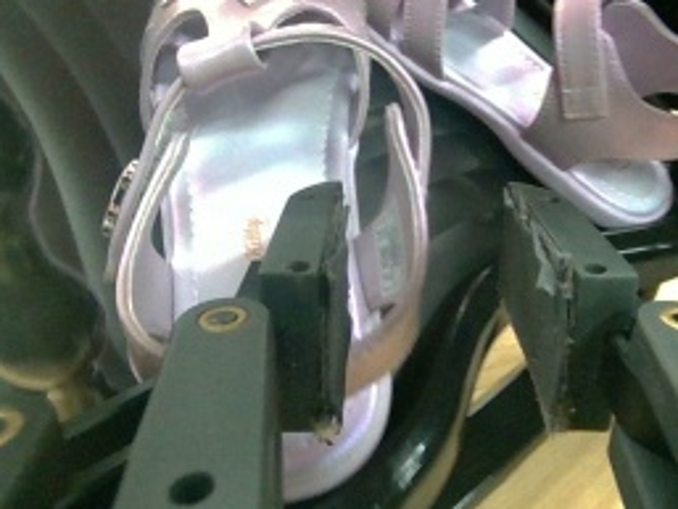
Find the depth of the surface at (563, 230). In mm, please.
90

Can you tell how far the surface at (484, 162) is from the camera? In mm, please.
214

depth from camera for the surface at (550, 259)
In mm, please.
86

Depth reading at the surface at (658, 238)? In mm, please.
201

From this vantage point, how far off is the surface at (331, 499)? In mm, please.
134

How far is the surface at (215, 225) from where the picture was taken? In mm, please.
108

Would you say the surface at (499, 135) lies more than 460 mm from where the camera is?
no

